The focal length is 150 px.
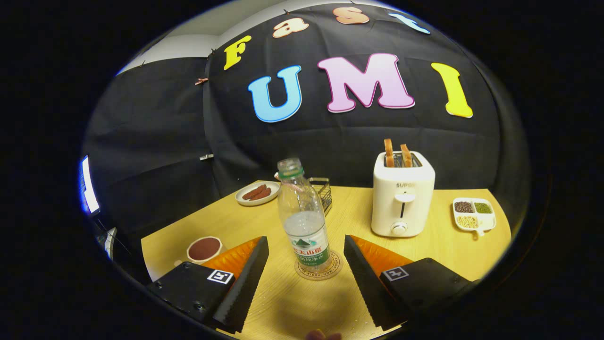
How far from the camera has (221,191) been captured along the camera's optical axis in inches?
40.56

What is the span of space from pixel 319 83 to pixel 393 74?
0.306 meters

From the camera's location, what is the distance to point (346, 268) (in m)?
0.217

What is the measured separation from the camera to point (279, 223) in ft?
1.375

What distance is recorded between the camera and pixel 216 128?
0.903 meters

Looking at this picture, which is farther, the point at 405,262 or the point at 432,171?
the point at 432,171

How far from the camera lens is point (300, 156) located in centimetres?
70.1

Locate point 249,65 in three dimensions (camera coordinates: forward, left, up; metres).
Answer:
(0.621, 0.332, 0.730)

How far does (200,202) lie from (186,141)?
0.507 m

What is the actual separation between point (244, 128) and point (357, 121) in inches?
24.61

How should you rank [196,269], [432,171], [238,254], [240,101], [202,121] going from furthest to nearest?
[202,121] > [240,101] > [432,171] > [238,254] > [196,269]

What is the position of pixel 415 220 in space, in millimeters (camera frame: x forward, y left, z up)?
(237, -211, -99)

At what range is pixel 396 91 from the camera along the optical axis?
0.403m

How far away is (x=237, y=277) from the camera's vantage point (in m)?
0.071

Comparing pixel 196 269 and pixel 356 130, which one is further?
pixel 356 130

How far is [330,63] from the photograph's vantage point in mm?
460

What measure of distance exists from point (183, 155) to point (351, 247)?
44.23 inches

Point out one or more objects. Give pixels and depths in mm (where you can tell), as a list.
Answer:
- desk (439, 250)
- cup (204, 249): 218 mm
- coaster (319, 271): 219 mm
- water bottle (304, 222)
